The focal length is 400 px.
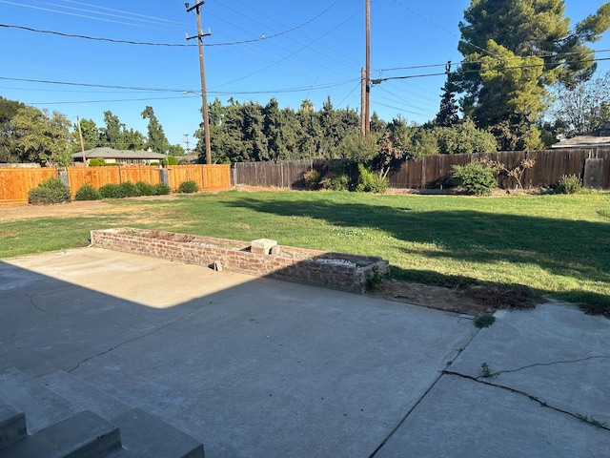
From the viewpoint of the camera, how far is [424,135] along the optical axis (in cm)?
2192

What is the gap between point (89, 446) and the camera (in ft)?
6.19

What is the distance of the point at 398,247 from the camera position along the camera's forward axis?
7859 mm

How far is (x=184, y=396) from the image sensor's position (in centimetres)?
287

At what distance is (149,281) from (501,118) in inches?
1148

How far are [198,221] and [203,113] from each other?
1734 centimetres

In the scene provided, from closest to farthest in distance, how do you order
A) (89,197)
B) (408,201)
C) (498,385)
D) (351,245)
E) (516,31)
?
(498,385) → (351,245) → (408,201) → (89,197) → (516,31)

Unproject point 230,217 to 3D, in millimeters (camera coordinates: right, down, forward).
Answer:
(-2512, -400, 13477)

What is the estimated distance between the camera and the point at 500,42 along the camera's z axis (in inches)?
1141

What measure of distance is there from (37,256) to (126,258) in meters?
2.02

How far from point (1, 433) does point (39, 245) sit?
8.64 metres

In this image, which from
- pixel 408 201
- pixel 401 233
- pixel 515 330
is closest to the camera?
pixel 515 330

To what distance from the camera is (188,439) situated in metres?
2.08

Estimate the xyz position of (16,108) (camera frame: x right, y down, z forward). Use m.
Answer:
(-29.09, -12.17, 40.50)

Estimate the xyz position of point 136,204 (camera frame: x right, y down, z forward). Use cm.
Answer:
(-819, -118, 1955)

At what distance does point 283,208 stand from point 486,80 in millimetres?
18847

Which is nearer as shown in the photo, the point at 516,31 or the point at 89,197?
the point at 89,197

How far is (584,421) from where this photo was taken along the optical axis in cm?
246

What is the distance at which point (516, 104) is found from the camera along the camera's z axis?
2612 cm

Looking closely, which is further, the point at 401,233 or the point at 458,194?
the point at 458,194

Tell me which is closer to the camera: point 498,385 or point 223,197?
point 498,385

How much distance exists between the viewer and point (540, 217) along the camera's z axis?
11.4 metres

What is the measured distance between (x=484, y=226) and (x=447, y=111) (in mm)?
28659
